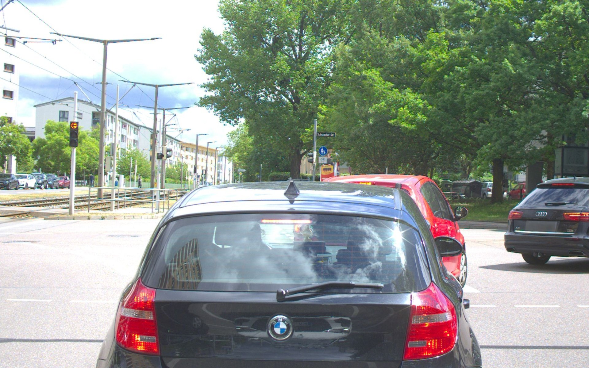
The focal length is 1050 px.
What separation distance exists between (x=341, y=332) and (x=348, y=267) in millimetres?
687

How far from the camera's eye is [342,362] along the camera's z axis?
4121mm

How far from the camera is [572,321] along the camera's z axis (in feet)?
34.6

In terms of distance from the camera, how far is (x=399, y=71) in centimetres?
5122

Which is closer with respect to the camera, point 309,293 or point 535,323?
point 309,293

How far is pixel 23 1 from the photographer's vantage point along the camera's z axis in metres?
33.4

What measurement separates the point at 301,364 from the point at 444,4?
46295 mm

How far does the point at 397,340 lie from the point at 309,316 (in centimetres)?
42

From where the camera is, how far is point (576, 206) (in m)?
15.9

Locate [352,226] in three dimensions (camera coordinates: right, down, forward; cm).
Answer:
(26, 20, 456)

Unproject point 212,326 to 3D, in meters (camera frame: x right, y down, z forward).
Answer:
(-0.31, 0.56, 4.08)

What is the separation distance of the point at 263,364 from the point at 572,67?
3657 cm

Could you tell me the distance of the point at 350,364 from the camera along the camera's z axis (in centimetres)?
410

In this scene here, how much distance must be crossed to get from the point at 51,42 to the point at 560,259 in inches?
834

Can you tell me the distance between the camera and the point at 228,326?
13.6 feet

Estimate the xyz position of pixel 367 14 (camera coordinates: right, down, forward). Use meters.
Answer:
(5.64, -12.40, 78.98)

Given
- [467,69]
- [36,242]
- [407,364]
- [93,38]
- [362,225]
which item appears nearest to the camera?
[407,364]

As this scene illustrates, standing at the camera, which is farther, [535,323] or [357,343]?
[535,323]

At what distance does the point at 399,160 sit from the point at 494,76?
755 cm

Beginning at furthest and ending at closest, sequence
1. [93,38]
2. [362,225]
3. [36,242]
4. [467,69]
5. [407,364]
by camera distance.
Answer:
[93,38], [467,69], [36,242], [362,225], [407,364]

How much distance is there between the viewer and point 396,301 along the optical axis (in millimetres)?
4245

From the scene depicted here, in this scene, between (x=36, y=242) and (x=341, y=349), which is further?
(x=36, y=242)

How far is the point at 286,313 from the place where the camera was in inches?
160
